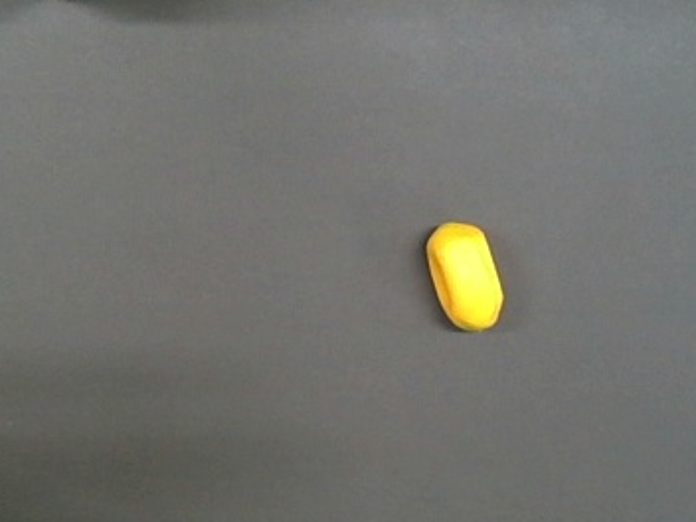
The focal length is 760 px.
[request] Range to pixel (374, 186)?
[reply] about 23 in
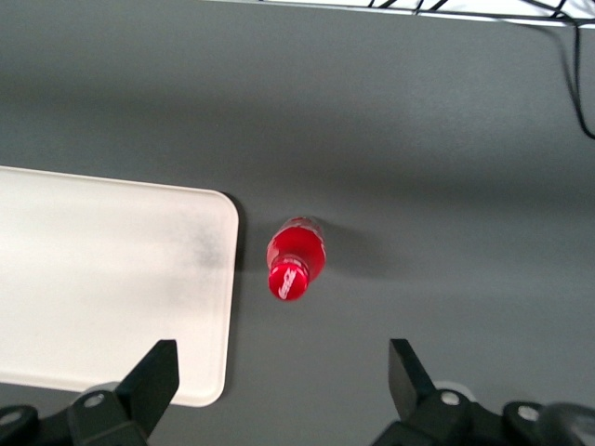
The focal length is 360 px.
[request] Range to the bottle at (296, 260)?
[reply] about 10 in
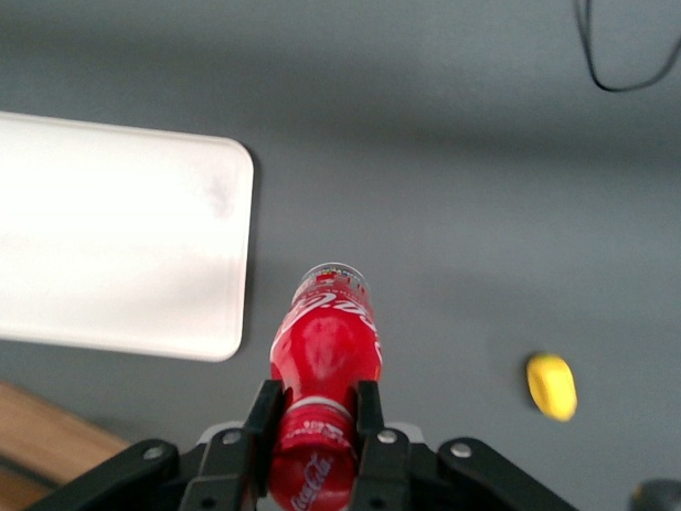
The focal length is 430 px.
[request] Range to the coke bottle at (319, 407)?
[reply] about 5 in
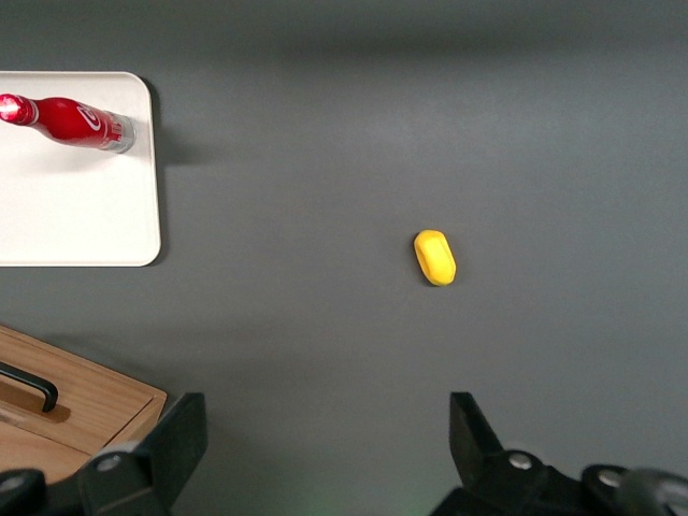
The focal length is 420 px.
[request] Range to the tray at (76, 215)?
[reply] about 23 in
